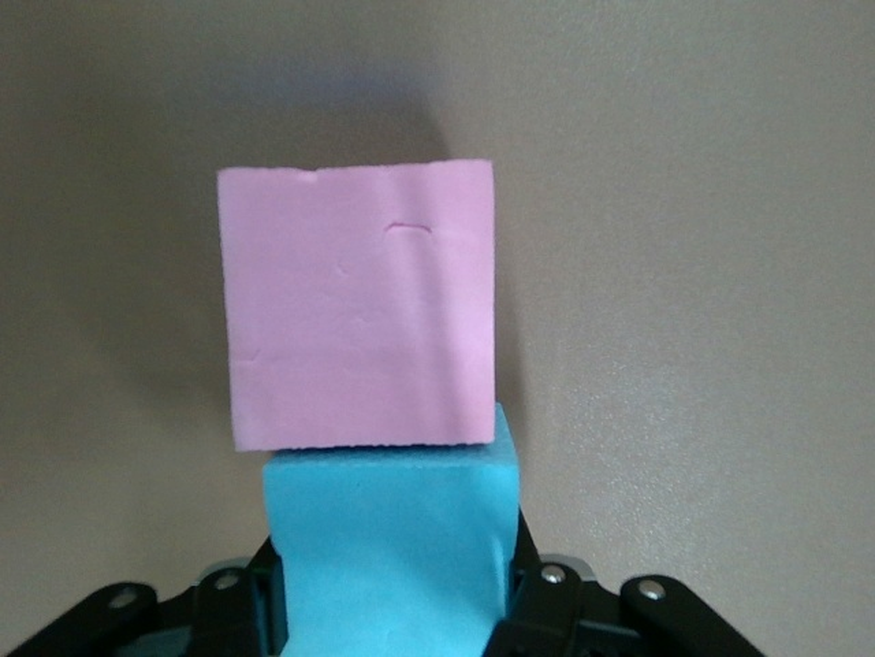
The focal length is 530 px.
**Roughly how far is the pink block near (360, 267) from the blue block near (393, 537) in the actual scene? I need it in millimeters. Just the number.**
61

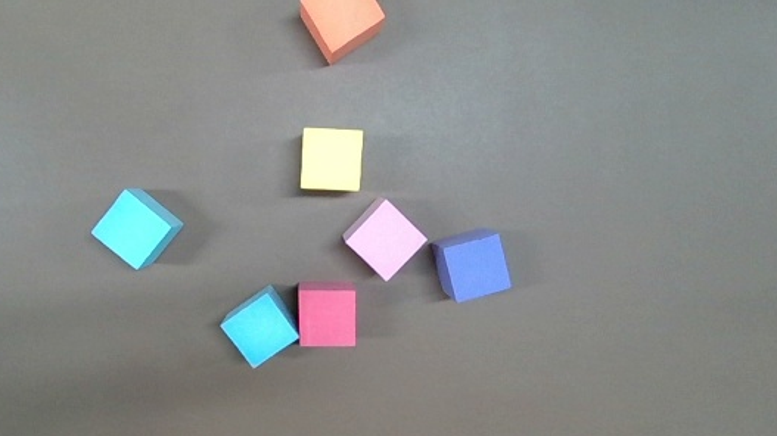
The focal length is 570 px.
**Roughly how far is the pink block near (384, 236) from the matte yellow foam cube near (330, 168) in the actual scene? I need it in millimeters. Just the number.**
86

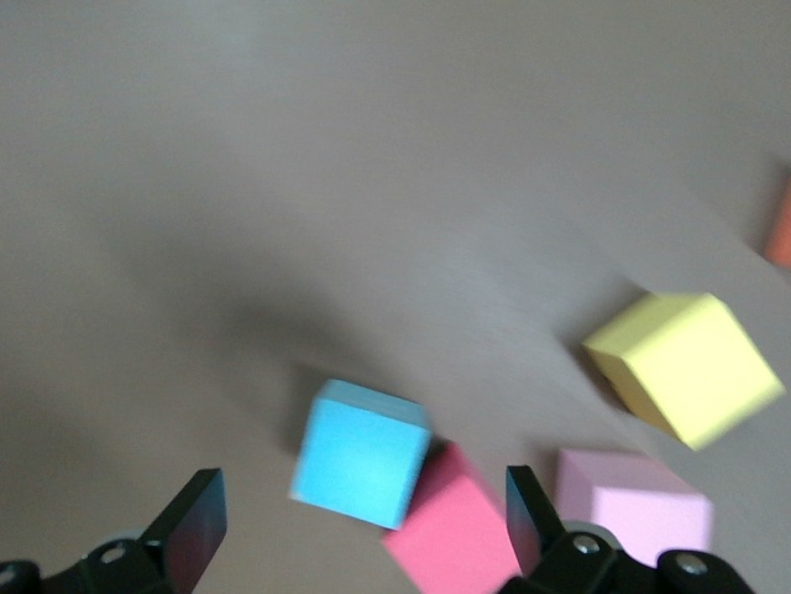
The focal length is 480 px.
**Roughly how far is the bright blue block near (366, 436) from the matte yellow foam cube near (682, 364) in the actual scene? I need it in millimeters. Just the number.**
173

